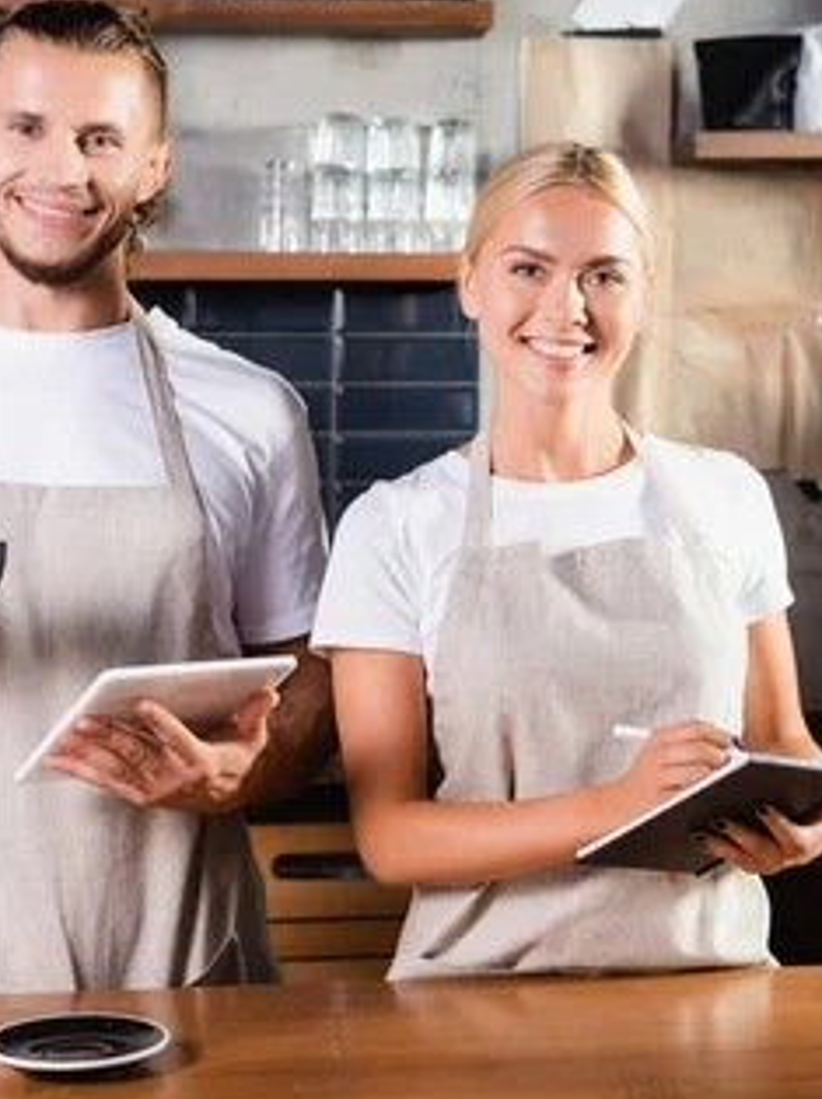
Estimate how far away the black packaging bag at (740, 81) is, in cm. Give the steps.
Opposite edges: (697, 79), (796, 79)
Actual size: about 21.8 cm
Size in pixels = 796 - 697 = 99 px
Focal length: about 2490 px
Distance = focal length * actual size / size in pixels = 2490 * 21.8 / 99 = 548.3 cm
